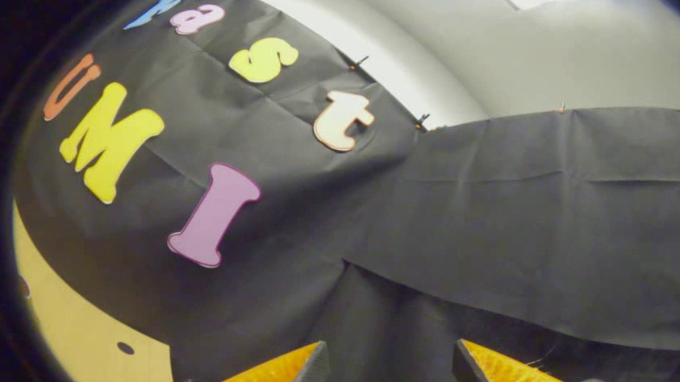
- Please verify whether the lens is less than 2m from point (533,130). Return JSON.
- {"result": true}
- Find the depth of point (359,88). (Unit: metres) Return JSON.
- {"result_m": 1.127}
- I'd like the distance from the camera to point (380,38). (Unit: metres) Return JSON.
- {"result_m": 1.525}
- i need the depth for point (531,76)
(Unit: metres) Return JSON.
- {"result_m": 1.480}
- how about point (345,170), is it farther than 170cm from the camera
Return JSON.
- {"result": false}
